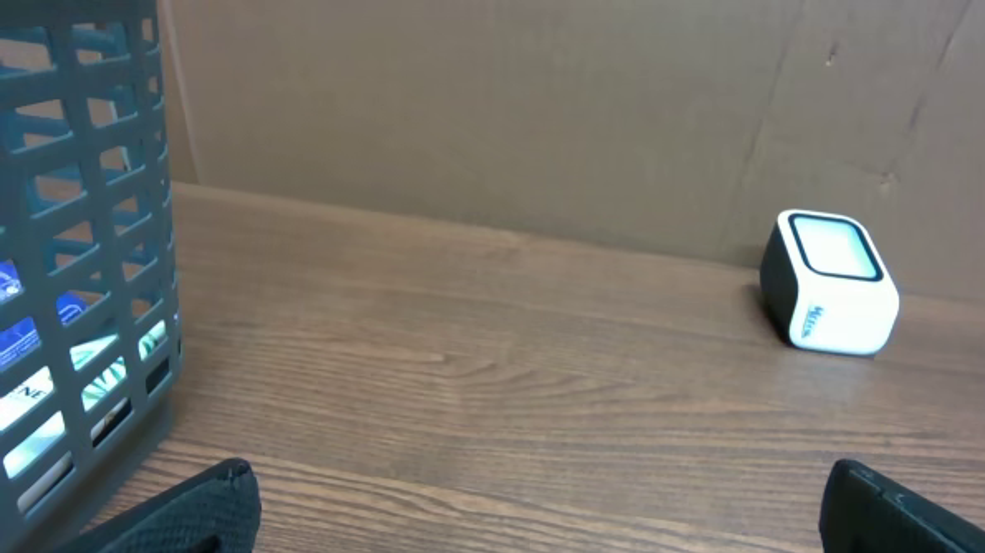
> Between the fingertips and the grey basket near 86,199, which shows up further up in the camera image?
the grey basket near 86,199
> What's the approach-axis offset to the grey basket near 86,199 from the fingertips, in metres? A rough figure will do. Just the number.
0.13
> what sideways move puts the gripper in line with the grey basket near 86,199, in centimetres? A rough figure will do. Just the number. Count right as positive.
-17
